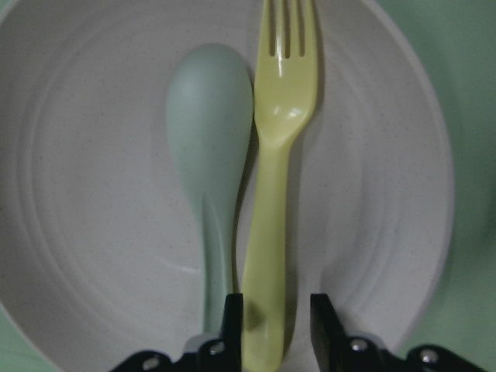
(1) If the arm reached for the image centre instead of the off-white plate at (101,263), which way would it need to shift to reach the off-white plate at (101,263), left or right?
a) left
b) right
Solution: a
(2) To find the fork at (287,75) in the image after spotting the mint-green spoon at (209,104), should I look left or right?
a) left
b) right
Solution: b
